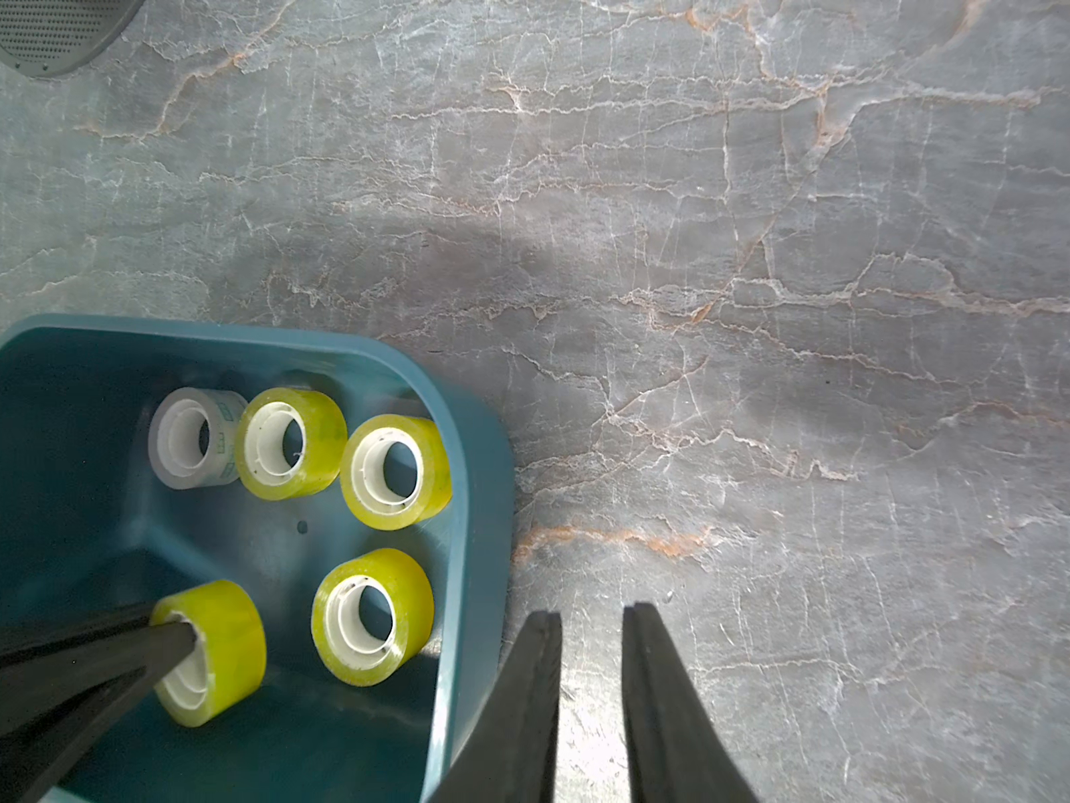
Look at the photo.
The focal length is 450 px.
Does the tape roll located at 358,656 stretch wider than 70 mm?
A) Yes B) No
B) No
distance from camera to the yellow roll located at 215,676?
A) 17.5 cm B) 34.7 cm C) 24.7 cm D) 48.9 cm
A) 17.5 cm
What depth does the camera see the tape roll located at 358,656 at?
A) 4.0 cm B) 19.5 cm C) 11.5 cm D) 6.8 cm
B) 19.5 cm
